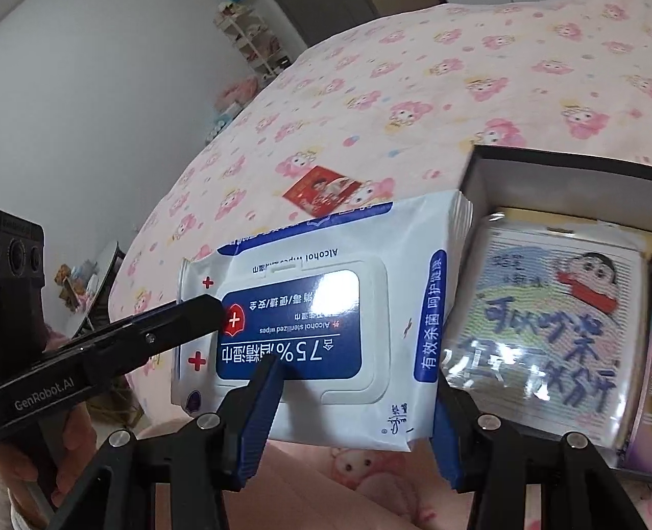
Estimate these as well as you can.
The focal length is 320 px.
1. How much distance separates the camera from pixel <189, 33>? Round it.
172cm
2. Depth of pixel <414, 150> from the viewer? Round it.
43cm
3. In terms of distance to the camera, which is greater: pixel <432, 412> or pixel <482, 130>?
pixel <482, 130>
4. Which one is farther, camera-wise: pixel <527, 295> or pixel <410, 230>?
pixel <527, 295>
